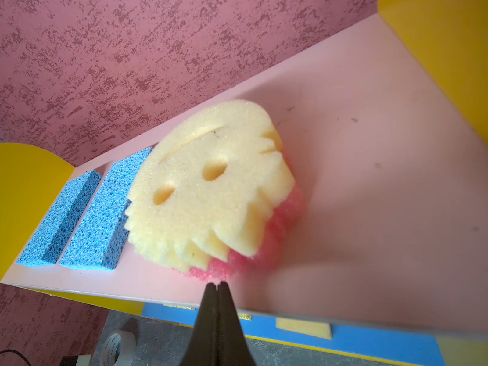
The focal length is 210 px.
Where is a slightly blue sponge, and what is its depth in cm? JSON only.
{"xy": [98, 240], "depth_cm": 18.0}
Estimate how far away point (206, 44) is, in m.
0.316
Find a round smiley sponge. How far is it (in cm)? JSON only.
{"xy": [216, 197], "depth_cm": 9.4}
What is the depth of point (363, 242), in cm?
8.6
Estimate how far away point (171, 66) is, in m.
0.352
